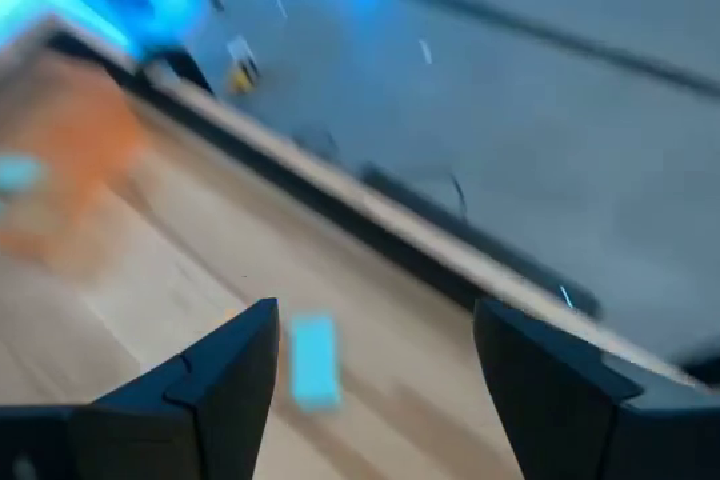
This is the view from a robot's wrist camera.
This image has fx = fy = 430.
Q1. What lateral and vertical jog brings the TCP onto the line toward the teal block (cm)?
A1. Left by 3.0cm; down by 13.0cm

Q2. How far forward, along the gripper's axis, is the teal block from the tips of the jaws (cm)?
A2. Roughly 16.4cm

